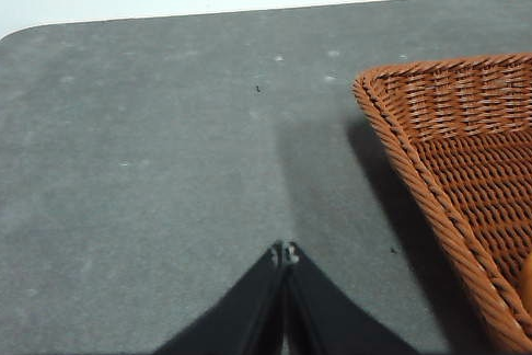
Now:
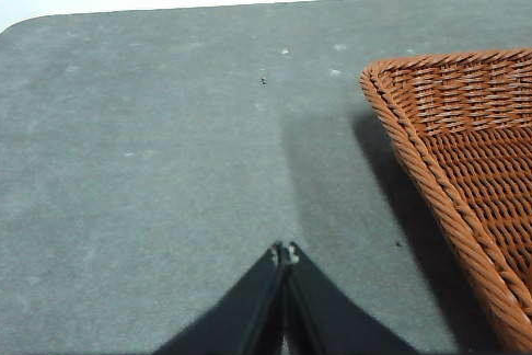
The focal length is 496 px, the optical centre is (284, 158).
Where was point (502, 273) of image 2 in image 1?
[493, 279]
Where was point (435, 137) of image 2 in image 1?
[428, 143]
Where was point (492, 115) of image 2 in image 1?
[483, 120]
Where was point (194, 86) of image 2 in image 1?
[189, 94]
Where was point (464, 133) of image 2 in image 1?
[457, 138]
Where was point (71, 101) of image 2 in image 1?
[67, 111]
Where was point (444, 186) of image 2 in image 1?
[436, 193]
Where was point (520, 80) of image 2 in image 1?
[511, 85]
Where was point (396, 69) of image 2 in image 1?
[389, 76]
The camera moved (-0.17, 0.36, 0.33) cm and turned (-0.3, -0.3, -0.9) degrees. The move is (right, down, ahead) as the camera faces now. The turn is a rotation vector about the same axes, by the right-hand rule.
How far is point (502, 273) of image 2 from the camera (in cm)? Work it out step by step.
In image 1: (493, 279)
Lens distortion: small
Without the rotation = (493, 279) rotated by (0.3, 0.3, 0.9) degrees = (494, 280)
Shift in x = 494 - 502 = -8 px, too small to triangulate
Estimated depth ≈ 19.7 cm
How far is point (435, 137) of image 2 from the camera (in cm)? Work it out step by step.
In image 1: (428, 143)
Lens distortion: small
Without the rotation = (428, 143) rotated by (0.3, 0.3, 0.9) degrees = (431, 143)
Shift in y = 143 - 137 = 6 px, too small to triangulate
Estimated depth ≈ 38.1 cm
